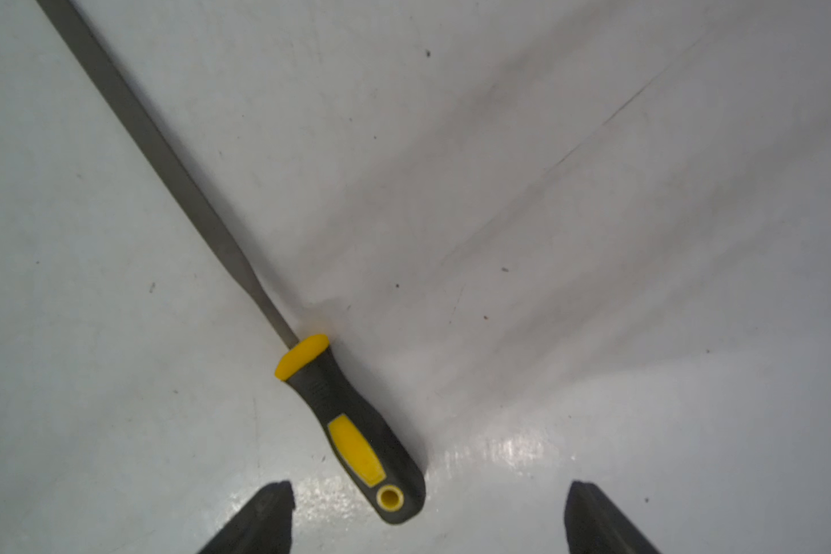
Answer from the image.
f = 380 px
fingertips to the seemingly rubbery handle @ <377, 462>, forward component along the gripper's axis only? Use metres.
0.016 m.

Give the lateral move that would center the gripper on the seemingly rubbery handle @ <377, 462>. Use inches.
0.6 in to the left.

